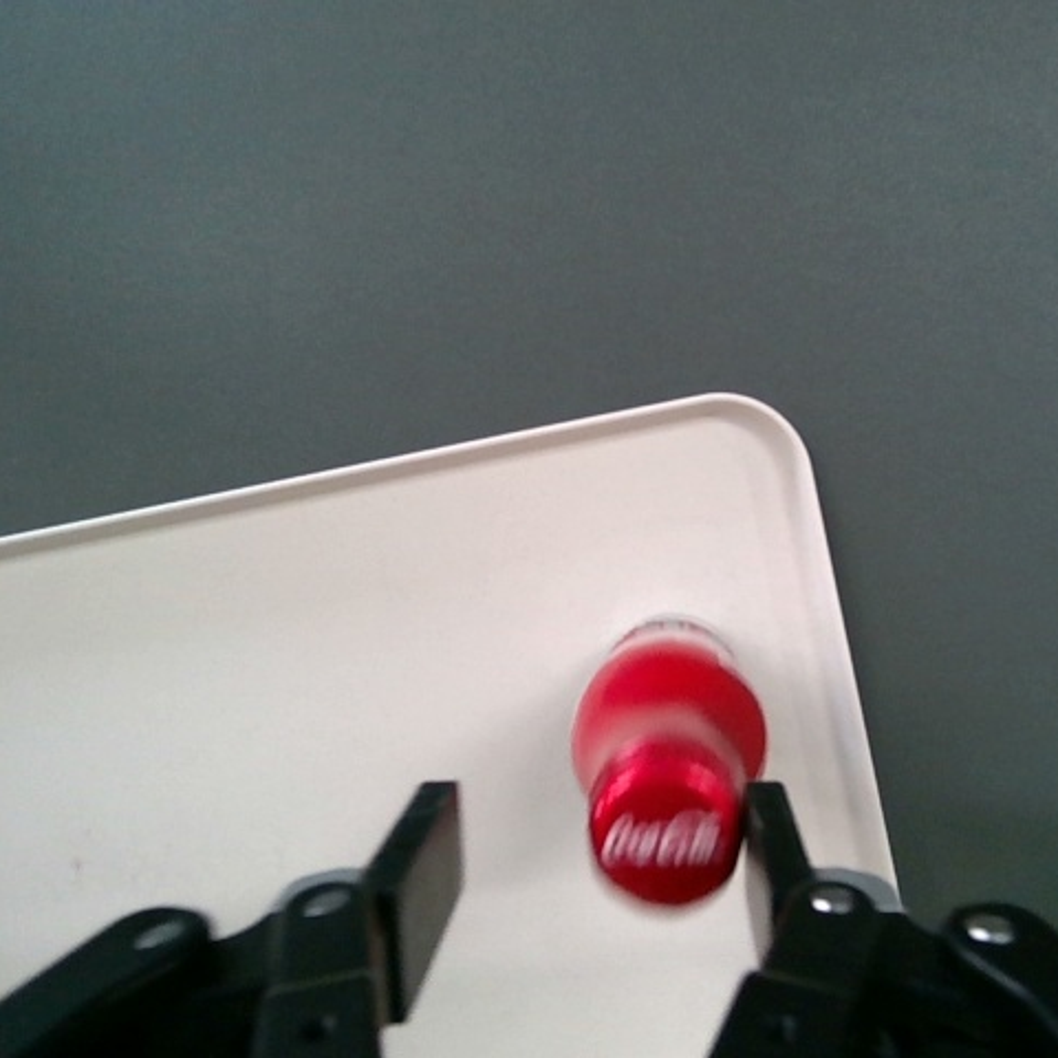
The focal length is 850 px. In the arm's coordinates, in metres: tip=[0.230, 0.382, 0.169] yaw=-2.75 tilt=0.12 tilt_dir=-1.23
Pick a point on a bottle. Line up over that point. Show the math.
Bottle: at (671, 772)
Spot straight below the gripper: (589, 822)
Error right in the picture ≈ 0.015 m
Error up in the picture ≈ 0.012 m
Picture right, in the arm's axes = (cos(yaw), sin(yaw)) = (cos(-2.75), sin(-2.75)) = (-0.924, -0.382)
Picture up, in the arm's axes = (-sin(yaw), cos(yaw)) = (0.382, -0.924)
Move = error right × picture right + error up × picture up = 0.015 × (-0.924, -0.382) + 0.012 × (0.382, -0.924) = (-0.009, -0.017) m
New position = tip + move = (0.230, 0.382) + (-0.009, -0.017) = (0.221, 0.365) m
Length of the move = √((-0.009)² + (-0.017)²) = 0.019 m
Lined up to begin with (within 0.02 m)? 0.019 < 0.02, so yes
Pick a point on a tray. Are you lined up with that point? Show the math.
Tray: at (261, 664)
Spot straight below the gripper: (589, 822)
Error right in the picture ≈ -0.138 m
Error up in the picture ≈ 0.003 m
Picture right, in the arm's axes = (cos(yaw), sin(yaw)) = (cos(-2.75), sin(-2.75)) = (-0.924, -0.382)
Picture up, in the arm's axes = (-sin(yaw), cos(yaw)) = (0.382, -0.924)
Move = error right × picture right + error up × picture up = -0.138 × (-0.924, -0.382) + 0.003 × (0.382, -0.924) = (0.129, 0.050) m
New position = tip + move = (0.230, 0.382) + (0.129, 0.050) = (0.359, 0.432) m
Length of the move = √(0.129² + 0.050²) = 0.138 m
Lined up (within 0.02 m)? 0.138 ≥ 0.02, so no
